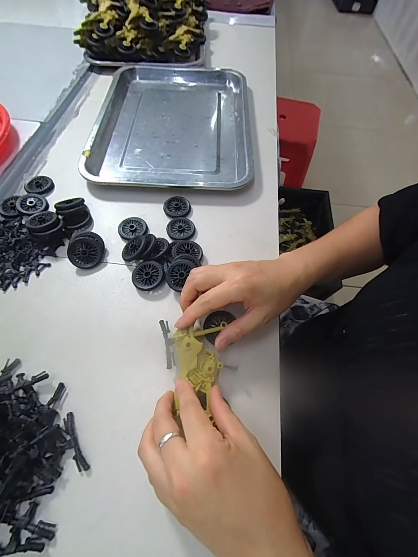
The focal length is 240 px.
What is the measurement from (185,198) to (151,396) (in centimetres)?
26.2

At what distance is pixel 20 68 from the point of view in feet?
1.708

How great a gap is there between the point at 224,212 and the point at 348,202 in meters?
1.967

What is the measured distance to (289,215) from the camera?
1.054 meters

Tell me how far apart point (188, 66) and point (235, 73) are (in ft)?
0.348

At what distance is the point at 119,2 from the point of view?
1.668ft

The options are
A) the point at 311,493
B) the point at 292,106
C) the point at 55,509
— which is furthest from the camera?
the point at 292,106

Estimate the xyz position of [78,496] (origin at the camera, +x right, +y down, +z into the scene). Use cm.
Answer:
(-10.8, 18.0, 19.9)

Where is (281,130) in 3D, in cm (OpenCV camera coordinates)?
(31.9, -64.7, 105.2)

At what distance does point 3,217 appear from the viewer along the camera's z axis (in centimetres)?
32.7

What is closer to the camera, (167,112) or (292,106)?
(167,112)

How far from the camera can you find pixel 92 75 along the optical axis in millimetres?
536

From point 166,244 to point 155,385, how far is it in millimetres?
166

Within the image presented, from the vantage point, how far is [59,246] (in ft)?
1.021

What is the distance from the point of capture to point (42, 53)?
0.566 metres

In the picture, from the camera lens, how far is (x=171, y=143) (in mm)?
421

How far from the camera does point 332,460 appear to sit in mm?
334

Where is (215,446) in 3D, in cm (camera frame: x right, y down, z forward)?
(0.4, 10.6, 15.1)

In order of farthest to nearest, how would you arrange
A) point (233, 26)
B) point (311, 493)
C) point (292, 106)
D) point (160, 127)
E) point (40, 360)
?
point (292, 106), point (233, 26), point (160, 127), point (311, 493), point (40, 360)

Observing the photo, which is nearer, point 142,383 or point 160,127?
point 142,383

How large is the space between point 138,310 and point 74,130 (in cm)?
37.5

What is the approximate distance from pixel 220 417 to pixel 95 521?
5.12 inches

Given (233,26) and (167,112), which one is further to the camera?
(233,26)
